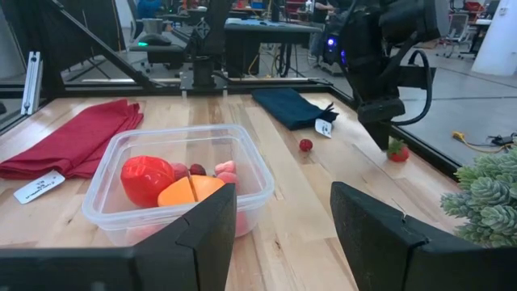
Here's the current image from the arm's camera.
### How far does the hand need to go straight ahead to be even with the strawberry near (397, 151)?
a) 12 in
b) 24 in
a)

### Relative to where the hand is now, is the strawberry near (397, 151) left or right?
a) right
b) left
a)

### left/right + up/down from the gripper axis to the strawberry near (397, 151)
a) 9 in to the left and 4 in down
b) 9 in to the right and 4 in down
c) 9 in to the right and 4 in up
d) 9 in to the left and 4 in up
b)

